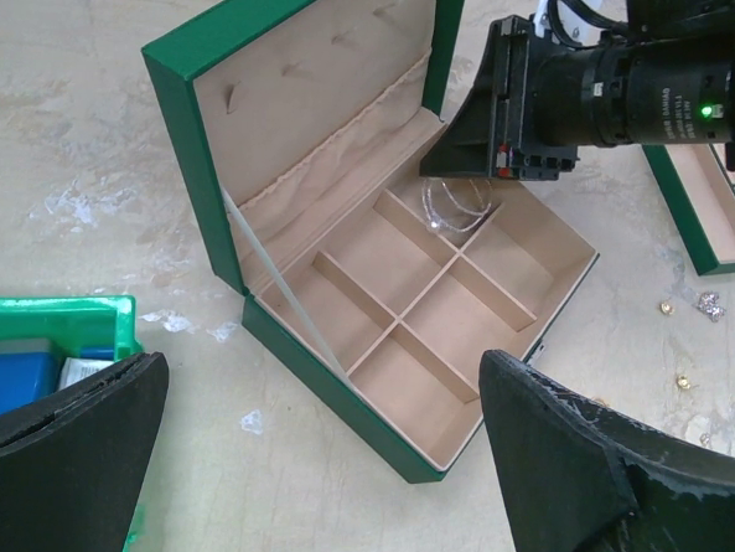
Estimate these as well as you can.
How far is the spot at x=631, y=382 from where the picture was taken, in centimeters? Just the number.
46.4

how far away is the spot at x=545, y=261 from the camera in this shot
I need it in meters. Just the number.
0.471

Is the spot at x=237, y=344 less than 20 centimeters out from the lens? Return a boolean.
false

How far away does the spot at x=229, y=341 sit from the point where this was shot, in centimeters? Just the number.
39.0

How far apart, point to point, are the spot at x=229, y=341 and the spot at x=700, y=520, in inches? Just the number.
14.1

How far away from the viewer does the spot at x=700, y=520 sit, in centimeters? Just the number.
5.8

